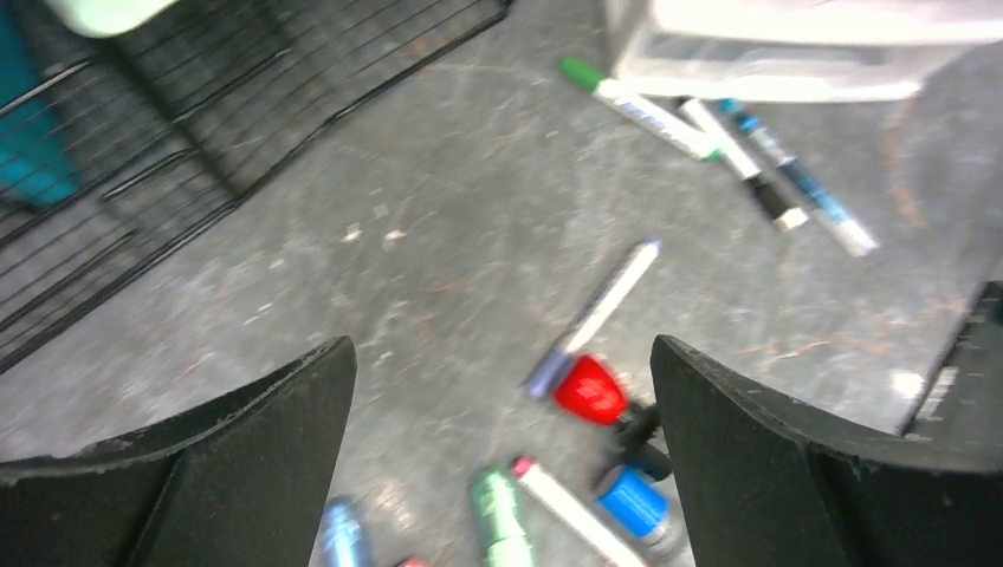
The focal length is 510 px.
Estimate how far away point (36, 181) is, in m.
0.259
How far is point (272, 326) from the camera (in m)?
0.293
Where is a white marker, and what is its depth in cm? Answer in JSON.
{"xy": [541, 484], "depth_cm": 28.7}
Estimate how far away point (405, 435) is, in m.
0.291
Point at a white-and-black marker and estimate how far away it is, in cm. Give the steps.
Location: (788, 217)
Endpoints: (682, 103), (797, 226)
Size in pixels = sqrt((797 - 682)^2 + (226 - 103)^2) = 168 px
True size: about 11.3 cm
Depth = focal length * true size / size in pixels = 510 * 11.3 / 168 = 34.3 cm
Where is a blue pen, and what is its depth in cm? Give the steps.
Location: (838, 219)
Endpoints: (728, 99), (868, 252)
Size in pixels = sqrt((868 - 728)^2 + (252 - 99)^2) = 207 px
True size: about 14.3 cm
Depth = focal length * true size / size in pixels = 510 * 14.3 / 207 = 35.2 cm
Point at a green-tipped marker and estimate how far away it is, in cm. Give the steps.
Location: (607, 89)
Endpoints: (561, 63), (719, 157)
Size in pixels = sqrt((719 - 561)^2 + (157 - 63)^2) = 184 px
True size: about 12.5 cm
Depth = focal length * true size / size in pixels = 510 * 12.5 / 184 = 34.6 cm
